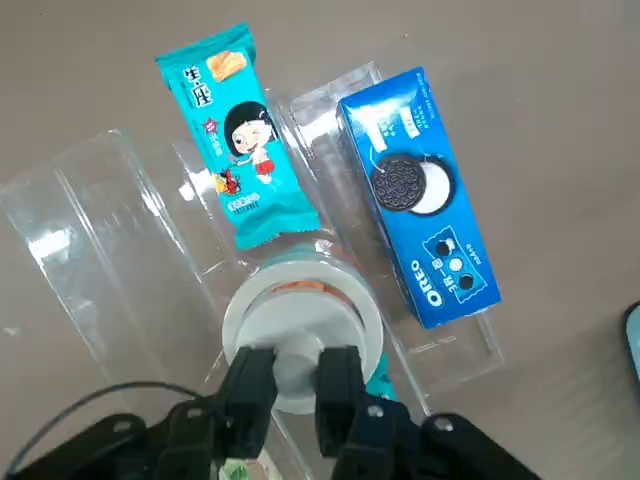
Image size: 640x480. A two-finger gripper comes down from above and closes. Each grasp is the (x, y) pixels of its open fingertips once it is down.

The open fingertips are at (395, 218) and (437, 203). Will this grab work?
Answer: No

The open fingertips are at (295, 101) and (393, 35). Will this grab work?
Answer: No

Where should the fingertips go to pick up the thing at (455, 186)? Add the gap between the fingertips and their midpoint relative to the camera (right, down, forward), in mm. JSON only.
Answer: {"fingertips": [[363, 234], [469, 188]], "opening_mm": 89, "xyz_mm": [72, -25, 298]}

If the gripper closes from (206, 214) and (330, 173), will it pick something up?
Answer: Yes

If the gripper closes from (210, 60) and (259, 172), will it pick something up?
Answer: No

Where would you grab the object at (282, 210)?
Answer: [[198, 167], [297, 128]]

